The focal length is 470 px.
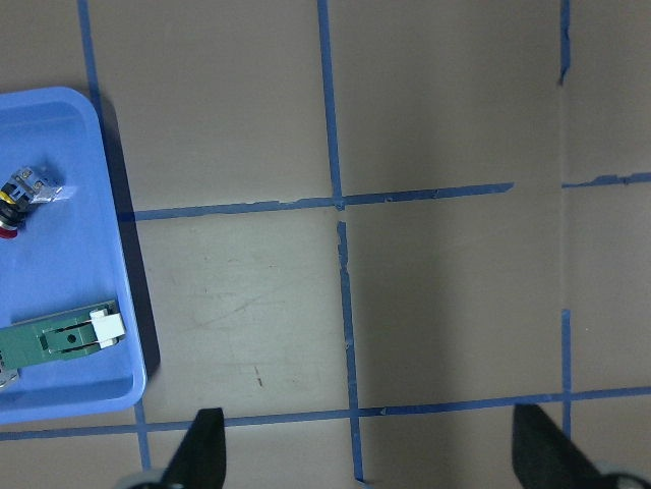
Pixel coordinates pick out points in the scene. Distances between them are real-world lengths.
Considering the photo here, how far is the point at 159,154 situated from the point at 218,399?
275 mm

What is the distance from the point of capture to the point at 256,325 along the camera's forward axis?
0.517m

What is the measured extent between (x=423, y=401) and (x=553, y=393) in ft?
0.484

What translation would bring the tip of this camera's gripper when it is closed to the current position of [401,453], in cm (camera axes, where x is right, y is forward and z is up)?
(7.1, 38.0, -18.0)

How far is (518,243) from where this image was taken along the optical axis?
507 mm

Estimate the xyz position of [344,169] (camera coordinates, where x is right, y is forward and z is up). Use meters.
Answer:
(0.017, 0.494, 0.080)

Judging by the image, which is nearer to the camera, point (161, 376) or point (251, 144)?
point (251, 144)

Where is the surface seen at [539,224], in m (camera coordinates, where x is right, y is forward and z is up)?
(0.226, 0.505, 0.023)

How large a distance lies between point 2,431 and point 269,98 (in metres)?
0.478

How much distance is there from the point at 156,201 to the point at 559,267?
0.438m

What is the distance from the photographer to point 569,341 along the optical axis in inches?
20.62

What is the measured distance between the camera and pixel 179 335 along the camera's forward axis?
51.8 cm

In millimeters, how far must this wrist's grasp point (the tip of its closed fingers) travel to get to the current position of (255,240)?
361

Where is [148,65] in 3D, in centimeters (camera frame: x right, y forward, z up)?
(-18.2, 47.7, 18.3)

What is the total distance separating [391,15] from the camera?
0.473 meters

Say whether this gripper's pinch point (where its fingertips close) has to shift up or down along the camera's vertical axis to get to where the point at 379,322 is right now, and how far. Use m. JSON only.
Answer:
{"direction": "down", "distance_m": 0.026}

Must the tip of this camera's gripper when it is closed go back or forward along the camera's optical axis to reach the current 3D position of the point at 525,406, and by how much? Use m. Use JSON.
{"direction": "back", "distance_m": 0.021}

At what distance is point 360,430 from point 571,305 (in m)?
0.272

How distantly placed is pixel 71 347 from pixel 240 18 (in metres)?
0.370

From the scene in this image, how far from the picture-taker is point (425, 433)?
1.763 ft

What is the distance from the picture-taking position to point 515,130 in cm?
49.0

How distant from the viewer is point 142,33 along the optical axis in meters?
0.472

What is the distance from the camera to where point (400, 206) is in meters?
0.500

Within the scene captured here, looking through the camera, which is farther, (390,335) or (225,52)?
(390,335)
